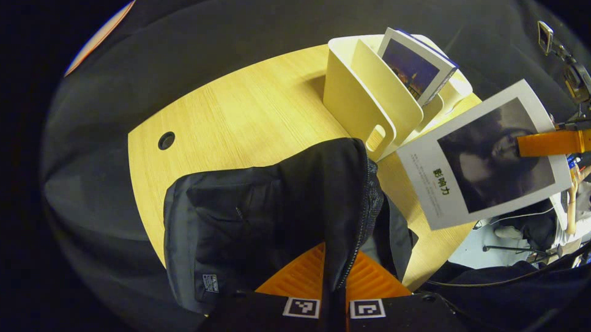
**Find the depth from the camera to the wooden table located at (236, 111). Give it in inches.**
~18.2 inches.

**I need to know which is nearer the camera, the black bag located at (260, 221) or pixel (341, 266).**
Pixel (341, 266).

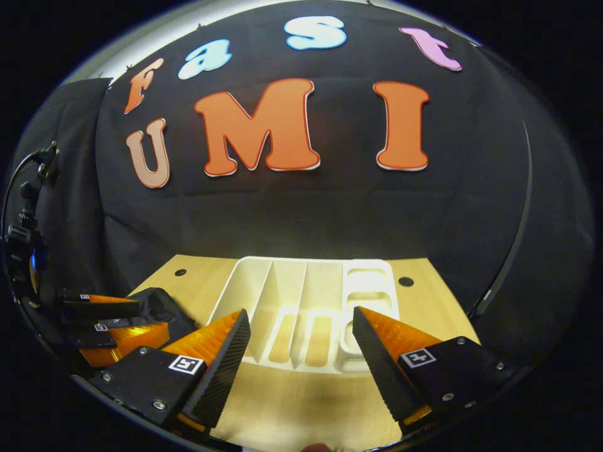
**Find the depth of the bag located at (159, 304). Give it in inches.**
~15.0 inches.

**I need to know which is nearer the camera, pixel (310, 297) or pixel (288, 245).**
Pixel (310, 297).

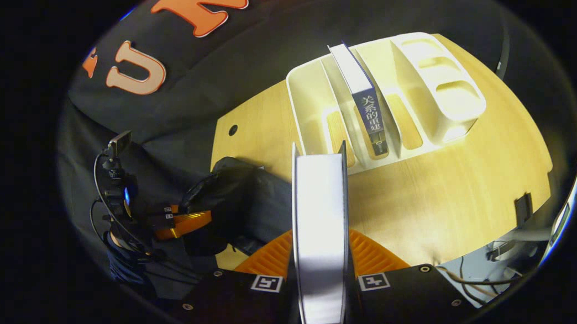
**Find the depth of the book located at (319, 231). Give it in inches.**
~4.4 inches.

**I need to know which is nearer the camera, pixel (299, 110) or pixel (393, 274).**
Pixel (393, 274).

